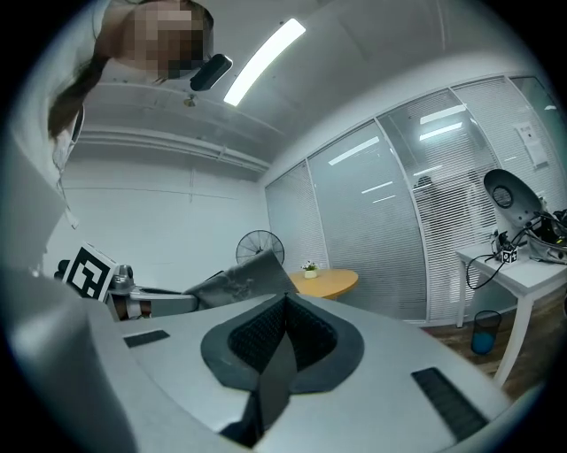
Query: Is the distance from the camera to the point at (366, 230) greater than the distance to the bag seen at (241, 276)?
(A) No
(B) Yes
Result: B
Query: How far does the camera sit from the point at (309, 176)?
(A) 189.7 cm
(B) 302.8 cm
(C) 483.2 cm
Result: A
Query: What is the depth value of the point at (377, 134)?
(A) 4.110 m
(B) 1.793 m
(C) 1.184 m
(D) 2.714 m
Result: C
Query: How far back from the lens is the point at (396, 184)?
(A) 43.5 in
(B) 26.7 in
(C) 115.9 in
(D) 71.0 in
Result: A
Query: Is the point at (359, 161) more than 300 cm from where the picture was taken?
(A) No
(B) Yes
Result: A
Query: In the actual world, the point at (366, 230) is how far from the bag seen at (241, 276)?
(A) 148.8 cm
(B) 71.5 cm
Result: A
